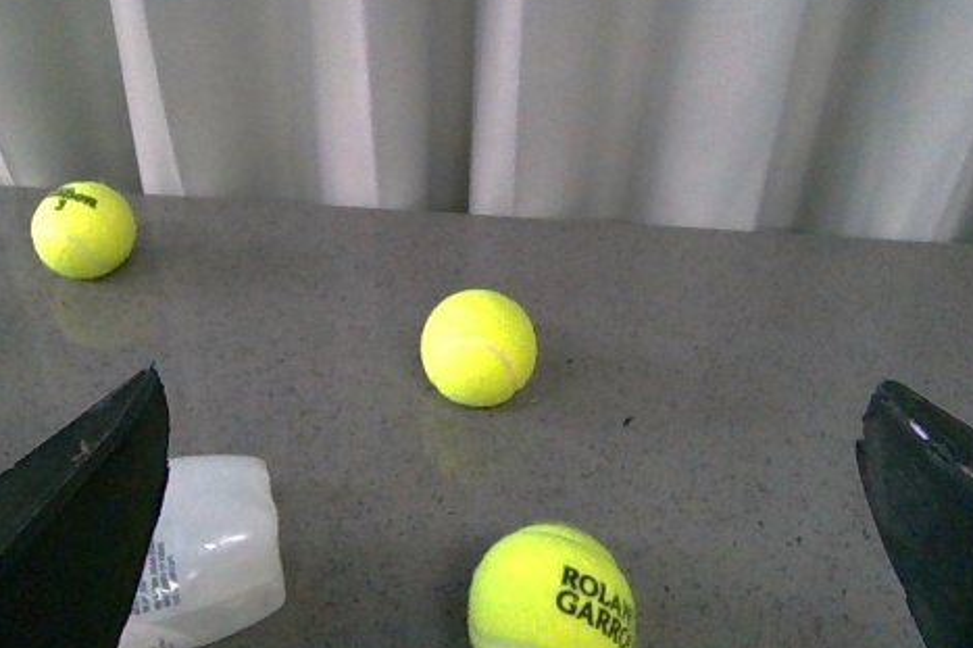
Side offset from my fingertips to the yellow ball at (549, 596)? It comes to 3.5 cm right.
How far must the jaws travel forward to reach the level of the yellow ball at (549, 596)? 11.7 cm from the fingertips.
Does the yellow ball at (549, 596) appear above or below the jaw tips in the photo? In the photo, the yellow ball at (549, 596) is below the jaw tips.
